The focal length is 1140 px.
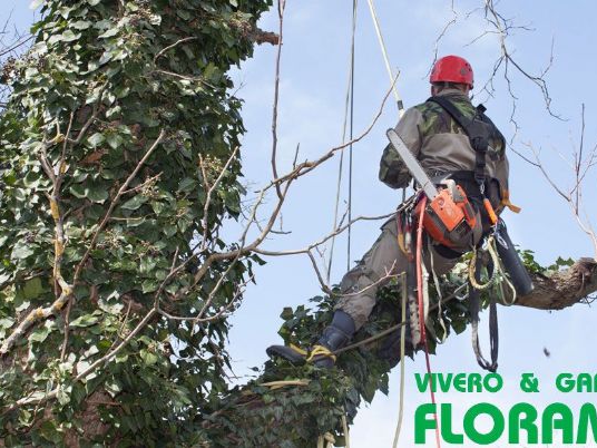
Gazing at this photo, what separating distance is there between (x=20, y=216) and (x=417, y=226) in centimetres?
208

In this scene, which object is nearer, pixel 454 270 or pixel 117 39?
pixel 117 39

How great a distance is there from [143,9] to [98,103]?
52 cm

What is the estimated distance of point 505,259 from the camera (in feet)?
21.1

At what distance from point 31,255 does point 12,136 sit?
0.78 metres

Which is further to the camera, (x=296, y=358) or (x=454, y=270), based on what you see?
(x=454, y=270)

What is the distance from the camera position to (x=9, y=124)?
578 cm

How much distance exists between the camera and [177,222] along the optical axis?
17.7 feet

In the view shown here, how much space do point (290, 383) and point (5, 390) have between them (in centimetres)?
143

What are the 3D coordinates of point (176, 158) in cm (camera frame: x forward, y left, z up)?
(557, 60, 32)

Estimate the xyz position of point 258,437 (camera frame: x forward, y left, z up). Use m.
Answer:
(5.60, 0.19, -1.05)

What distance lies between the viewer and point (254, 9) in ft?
20.5

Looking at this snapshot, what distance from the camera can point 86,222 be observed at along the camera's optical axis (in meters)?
5.42

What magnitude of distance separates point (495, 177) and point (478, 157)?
0.26m

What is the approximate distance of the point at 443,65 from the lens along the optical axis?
21.7ft

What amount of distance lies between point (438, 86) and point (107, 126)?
2.11 metres

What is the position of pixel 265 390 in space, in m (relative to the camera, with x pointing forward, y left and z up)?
(5.73, 0.17, -0.84)

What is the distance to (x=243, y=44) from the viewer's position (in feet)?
20.0

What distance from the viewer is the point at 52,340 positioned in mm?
5204

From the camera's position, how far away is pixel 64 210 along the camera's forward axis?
544 centimetres

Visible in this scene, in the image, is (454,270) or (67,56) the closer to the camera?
(67,56)
